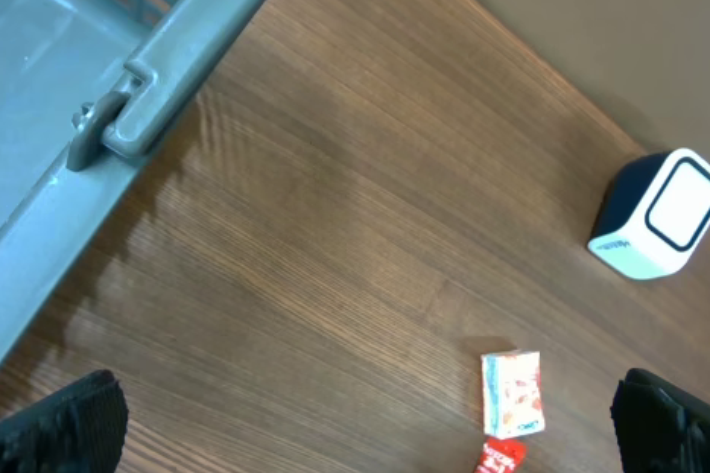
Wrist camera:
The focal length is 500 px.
approach-axis distance from fingertips to the red packet: 241 mm.
the red packet above/below tool axis (wrist cam): 314 mm down.
lateral correction for the red packet: Right.
